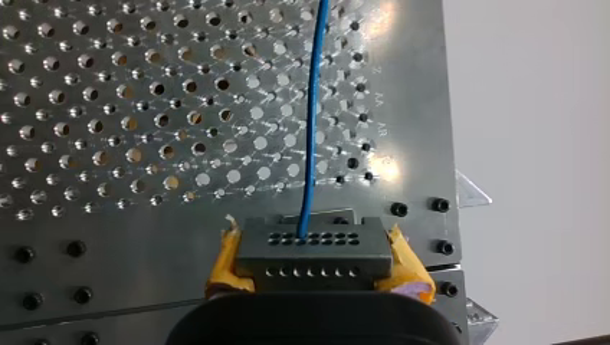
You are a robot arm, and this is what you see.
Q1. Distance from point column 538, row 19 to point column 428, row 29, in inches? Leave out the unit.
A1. 3.7

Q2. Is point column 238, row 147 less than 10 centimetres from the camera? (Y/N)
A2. N.

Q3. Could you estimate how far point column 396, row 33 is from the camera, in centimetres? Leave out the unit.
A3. 29.0

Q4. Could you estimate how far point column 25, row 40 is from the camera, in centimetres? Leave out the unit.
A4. 26.1

